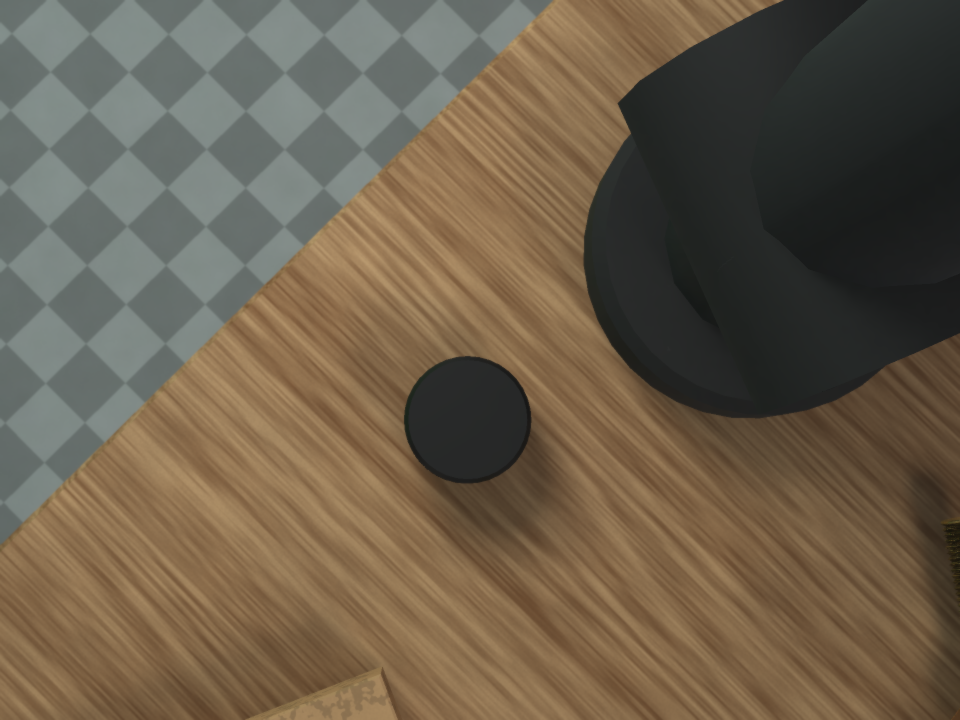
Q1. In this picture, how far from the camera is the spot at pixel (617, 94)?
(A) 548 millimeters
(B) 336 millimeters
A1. A

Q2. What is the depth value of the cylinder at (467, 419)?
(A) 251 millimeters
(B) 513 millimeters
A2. B

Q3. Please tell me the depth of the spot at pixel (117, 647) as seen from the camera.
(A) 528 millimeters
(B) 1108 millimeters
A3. A

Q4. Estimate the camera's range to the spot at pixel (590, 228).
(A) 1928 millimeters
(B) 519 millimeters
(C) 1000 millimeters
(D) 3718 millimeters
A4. B

